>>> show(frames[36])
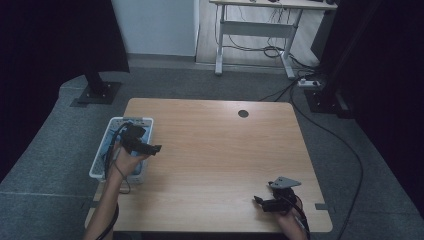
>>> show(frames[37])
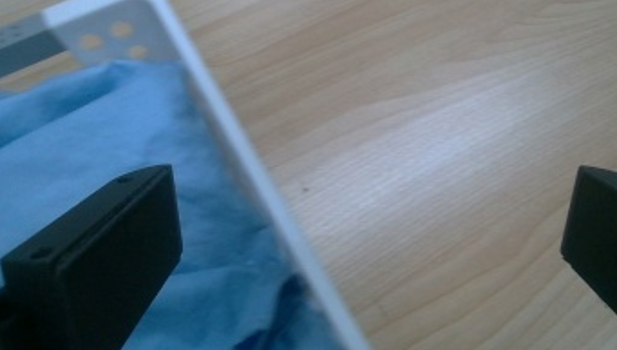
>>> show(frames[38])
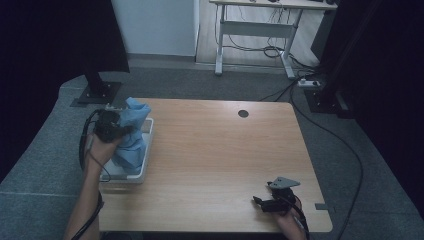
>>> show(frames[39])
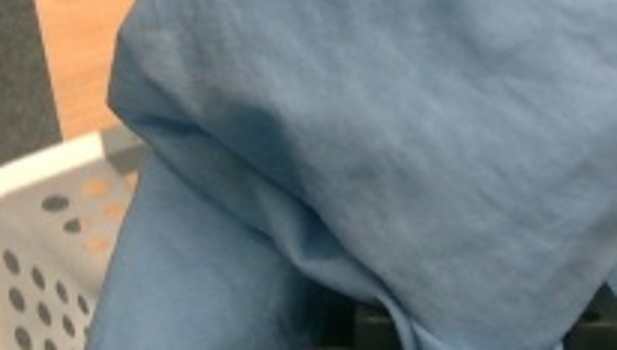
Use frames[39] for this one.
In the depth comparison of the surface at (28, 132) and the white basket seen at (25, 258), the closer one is the white basket seen at (25, 258).
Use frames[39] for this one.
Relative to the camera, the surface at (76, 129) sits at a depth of 34cm.
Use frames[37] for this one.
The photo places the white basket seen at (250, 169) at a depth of 13cm.
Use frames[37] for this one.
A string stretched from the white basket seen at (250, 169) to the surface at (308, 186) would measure 8cm.
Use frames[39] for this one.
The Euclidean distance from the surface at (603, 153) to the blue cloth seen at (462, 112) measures 2cm.
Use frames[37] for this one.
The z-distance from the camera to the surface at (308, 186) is 21cm.
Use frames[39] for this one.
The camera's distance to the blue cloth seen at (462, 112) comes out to 8cm.
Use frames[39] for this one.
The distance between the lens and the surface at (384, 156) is 8cm.
